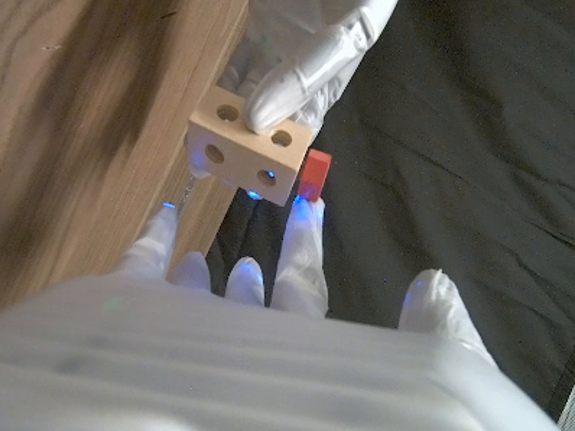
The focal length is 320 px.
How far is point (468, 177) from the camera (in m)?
0.71
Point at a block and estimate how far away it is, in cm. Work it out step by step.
Location: (241, 155)
Edge pixels: (190, 120), (300, 168)
Size in pixels = sqrt((300 - 190)^2 + (168 - 120)^2) = 120 px
Physical size: about 6.0 cm
Distance = focal length * physical size / size in pixels = 320 * 6.0 / 120 = 16.0 cm
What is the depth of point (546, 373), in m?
0.69
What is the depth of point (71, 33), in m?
0.20
